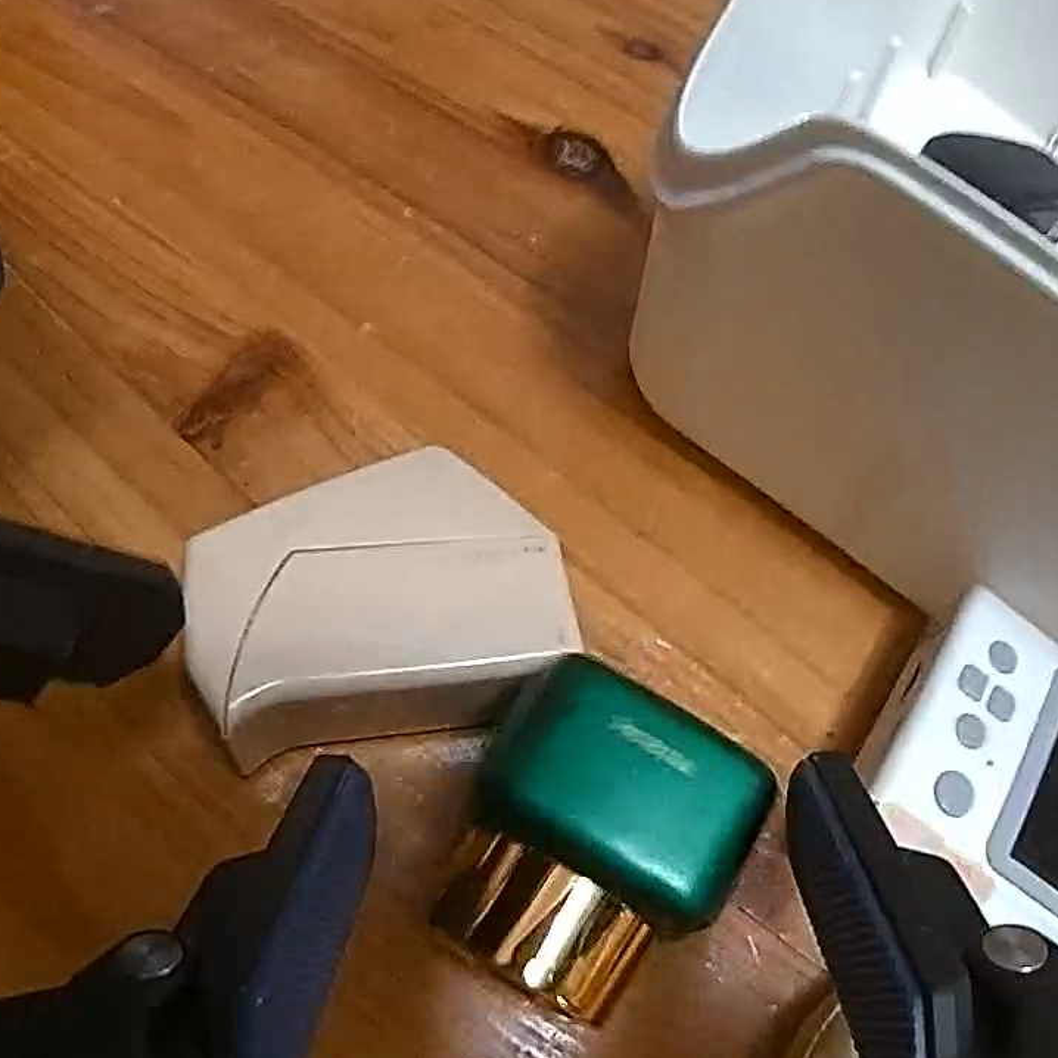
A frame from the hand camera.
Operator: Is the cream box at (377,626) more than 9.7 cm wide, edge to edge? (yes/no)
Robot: No
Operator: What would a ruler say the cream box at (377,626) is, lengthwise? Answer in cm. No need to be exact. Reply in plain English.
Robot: around 6 cm
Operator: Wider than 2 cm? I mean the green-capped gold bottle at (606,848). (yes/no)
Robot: Yes
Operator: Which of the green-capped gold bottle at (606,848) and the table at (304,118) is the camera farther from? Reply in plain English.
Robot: the table
